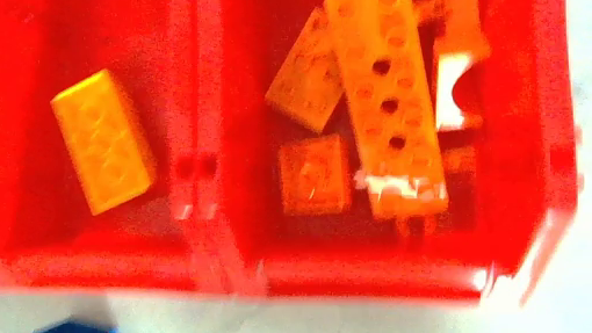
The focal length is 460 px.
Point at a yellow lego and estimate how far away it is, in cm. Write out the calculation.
Pixel: (105, 142)
Endpoints: (82, 80), (128, 201)
Span in the image = sqrt((128 - 82)^2 + (201 - 80)^2) = 129 px
Physical span ≈ 6.7 cm
Depth = focal length * physical span / span in the image = 460 * 6.7 / 129 = 23.9 cm
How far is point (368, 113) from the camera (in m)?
0.188
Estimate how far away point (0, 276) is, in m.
0.220
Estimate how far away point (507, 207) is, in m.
0.166
